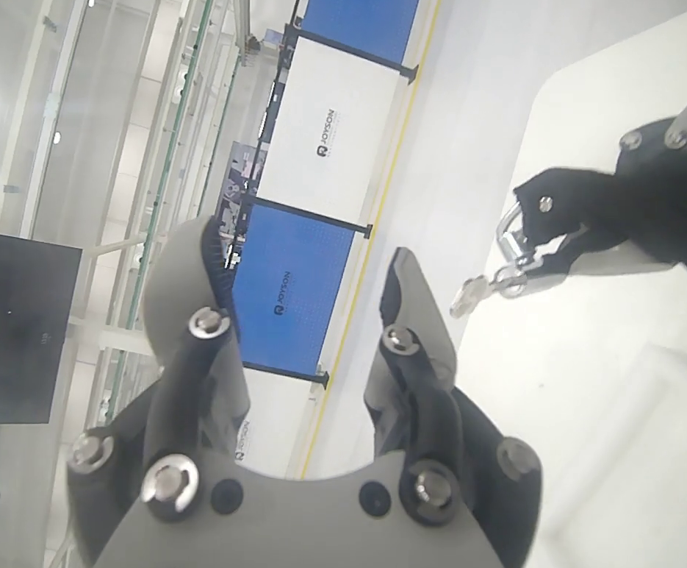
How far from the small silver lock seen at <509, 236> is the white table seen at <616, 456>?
The white table seen at <616, 456> and the small silver lock seen at <509, 236> sit about 28.9cm from each other.
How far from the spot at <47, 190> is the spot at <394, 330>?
The spot at <394, 330> and the spot at <47, 190> sit about 527.6cm from each other.
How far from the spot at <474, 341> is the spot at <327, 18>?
The spot at <327, 18> and the spot at <474, 341> sit about 321.4cm from each other.
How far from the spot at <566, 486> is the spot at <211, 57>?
The spot at <211, 57> and the spot at <566, 486> sit about 549.1cm from each other.
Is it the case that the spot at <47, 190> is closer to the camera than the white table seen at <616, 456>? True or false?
false
